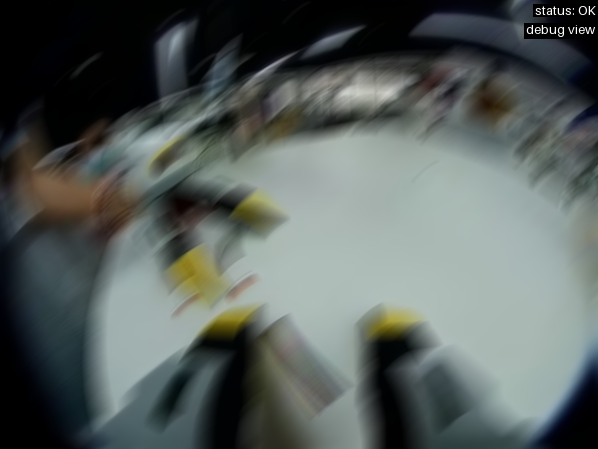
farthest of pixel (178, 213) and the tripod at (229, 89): the tripod at (229, 89)
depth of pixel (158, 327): 123 millimeters
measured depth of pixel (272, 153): 551 millimeters
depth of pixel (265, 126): 5286 millimeters
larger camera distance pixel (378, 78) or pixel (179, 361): pixel (378, 78)
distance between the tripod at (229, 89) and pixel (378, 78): 5655 millimeters
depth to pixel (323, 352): 108 millimeters
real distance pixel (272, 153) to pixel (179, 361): 571 millimeters
